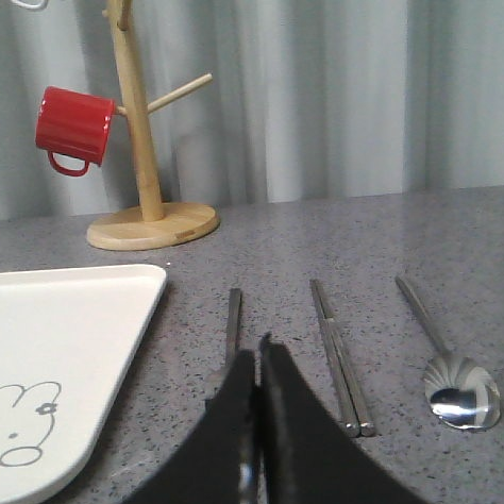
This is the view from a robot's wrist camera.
Q1. Left/right offset of the spoon located at <442, 360> with respect to the end effector?
A1. right by 108 millimetres

Q2. Robot, how far are your fingertips from the fork located at <233, 320>?
A2. 262 millimetres

Q3. After a 200 millimetres push forward along its pointing axis, is the end effector still shy of the spoon located at <442, 360>? True or false?
A3. false

